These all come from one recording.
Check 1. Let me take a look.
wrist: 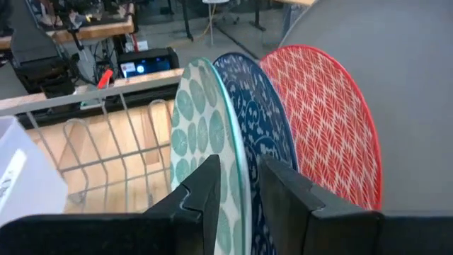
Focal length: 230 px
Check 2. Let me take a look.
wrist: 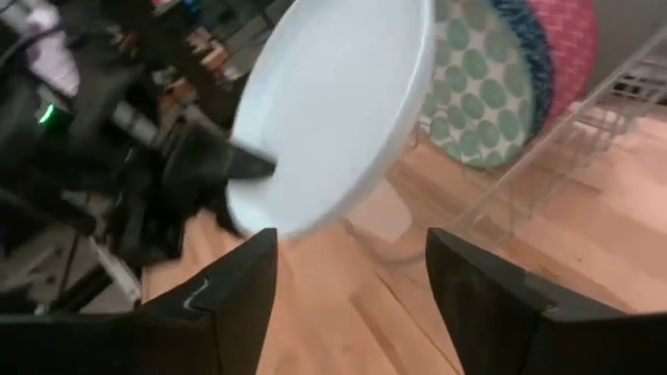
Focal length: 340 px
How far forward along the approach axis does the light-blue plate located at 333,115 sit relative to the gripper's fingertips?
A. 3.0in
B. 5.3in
B. 5.3in

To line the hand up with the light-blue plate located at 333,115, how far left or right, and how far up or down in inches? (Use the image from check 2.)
0.4in to the left; 0.8in up

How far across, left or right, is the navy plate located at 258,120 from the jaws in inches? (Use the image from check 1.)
0.3in to the right

